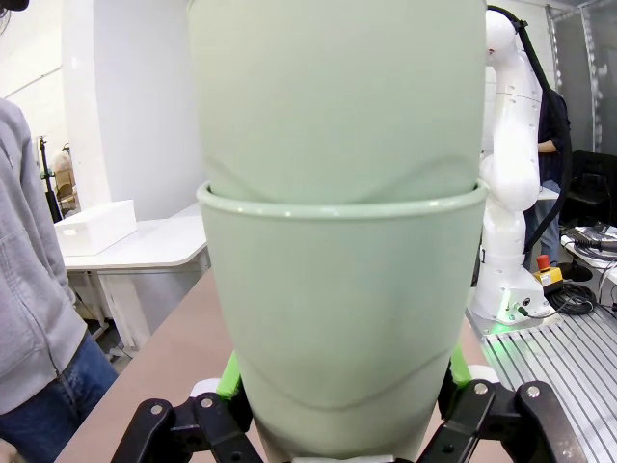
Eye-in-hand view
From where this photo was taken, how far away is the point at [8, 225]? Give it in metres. 0.44 metres
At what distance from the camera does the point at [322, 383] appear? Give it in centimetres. 8 centimetres
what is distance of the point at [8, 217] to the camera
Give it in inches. 17 inches
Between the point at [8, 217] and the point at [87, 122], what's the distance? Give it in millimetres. 1531 millimetres
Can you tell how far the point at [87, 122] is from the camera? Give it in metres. 1.63 metres
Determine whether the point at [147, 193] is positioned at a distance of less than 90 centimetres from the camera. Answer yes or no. No
